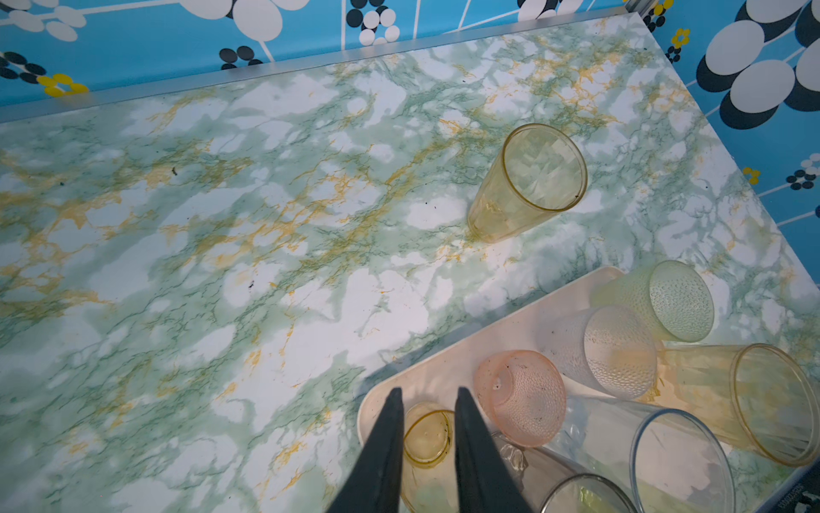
Prompt: For the tall amber tumbler located at (511, 207) to switch to the other side of the gripper, must it move left or right in the camera's view?
Response: left

Prompt: If someone wants the gripper to back off from the tall amber tumbler located at (511, 207), which way, right or left, should they move it in the camera's view?
Response: left

